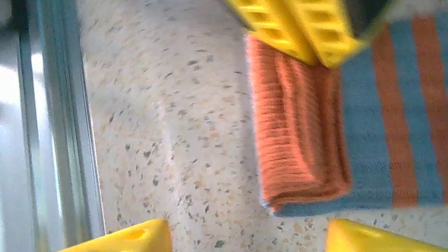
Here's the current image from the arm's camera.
### How should I move — left/right, up/down — so the gripper aims at the grey-blue sock seen at (425, 114)?
8.4 cm to the right; 1.5 cm up

### Is the grey-blue sock seen at (425, 114) beyond where the jaws end up after a 3 cm advance along their pointing direction? Write 1 for yes and 0 for no.
1

